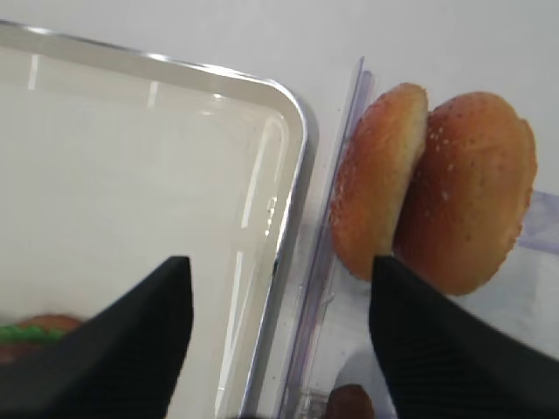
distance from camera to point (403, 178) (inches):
6
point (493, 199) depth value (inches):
6
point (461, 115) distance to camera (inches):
7
